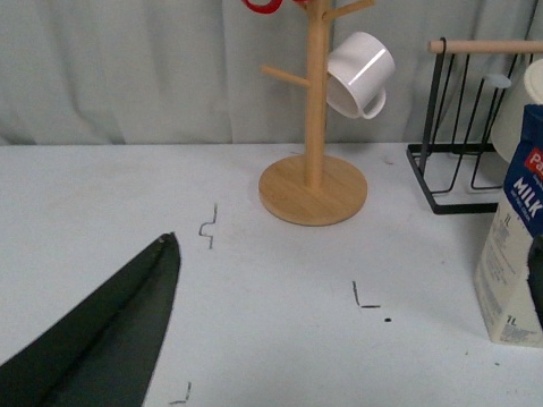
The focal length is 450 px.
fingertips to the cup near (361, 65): 0.373 m
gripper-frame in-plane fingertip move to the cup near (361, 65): 0.050 m right; 0.092 m down
